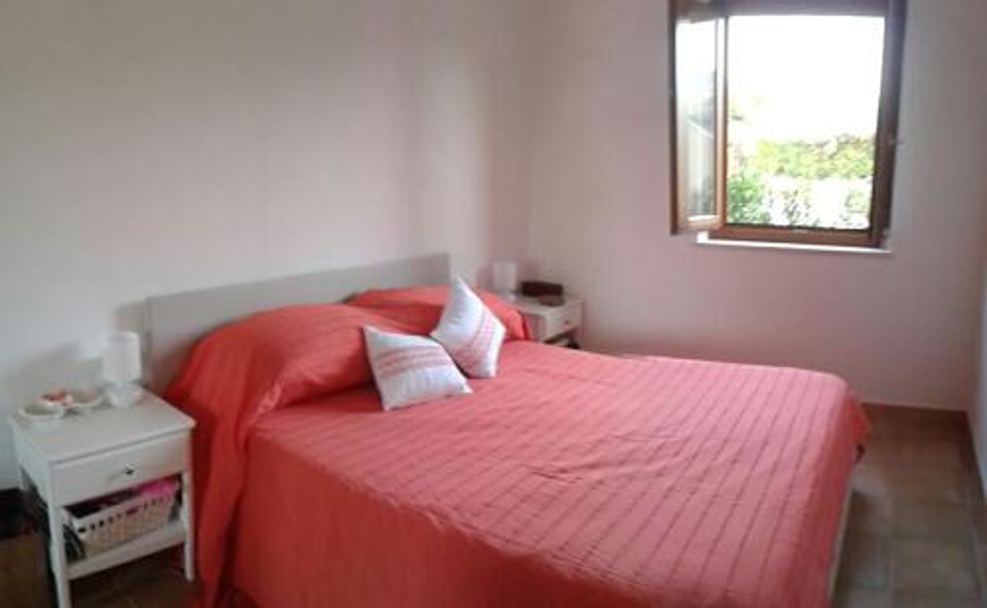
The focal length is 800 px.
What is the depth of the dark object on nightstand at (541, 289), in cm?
446.5
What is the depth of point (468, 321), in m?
3.04
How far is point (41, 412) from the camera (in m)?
2.32
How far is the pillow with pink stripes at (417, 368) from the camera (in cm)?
274.0
